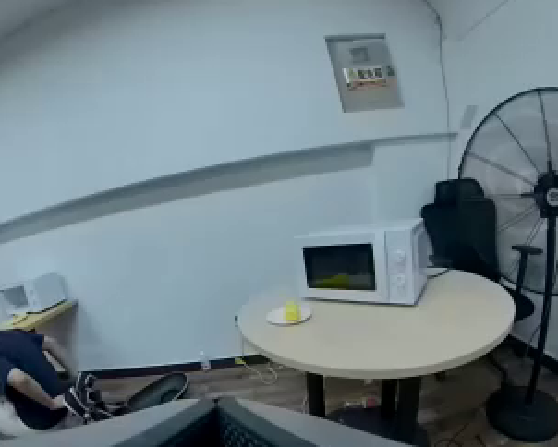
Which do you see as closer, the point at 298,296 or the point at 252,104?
the point at 298,296

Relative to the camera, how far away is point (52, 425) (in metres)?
0.835

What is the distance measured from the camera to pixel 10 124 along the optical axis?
1557 mm

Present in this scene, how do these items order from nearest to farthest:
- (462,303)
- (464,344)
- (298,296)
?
(464,344) < (462,303) < (298,296)

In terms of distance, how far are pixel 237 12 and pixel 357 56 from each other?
88.0 cm

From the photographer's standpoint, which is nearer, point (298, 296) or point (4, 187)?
point (298, 296)

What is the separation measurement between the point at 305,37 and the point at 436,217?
4.854 ft

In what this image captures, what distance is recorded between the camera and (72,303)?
1.736 m

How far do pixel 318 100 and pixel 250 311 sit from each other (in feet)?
4.691

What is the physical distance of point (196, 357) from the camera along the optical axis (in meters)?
1.898

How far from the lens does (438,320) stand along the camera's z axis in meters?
0.756

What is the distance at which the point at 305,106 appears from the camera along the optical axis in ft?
5.941

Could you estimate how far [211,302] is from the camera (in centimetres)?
190.8

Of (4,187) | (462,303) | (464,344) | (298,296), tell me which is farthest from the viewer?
(4,187)

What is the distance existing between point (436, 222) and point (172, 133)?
6.037 ft

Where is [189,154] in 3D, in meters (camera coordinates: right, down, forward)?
(-0.565, -0.461, 1.733)

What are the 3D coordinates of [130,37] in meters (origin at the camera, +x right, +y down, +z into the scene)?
(-0.991, -1.385, 1.666)

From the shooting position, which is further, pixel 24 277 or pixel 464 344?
pixel 24 277

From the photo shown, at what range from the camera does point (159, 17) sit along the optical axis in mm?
1688

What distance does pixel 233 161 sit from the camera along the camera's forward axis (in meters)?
1.767

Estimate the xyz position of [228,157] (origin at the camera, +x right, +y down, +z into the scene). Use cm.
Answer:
(-31.5, -42.5, 176.1)

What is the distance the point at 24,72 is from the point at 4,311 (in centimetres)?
195.7

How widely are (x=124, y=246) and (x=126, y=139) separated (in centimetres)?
77.2
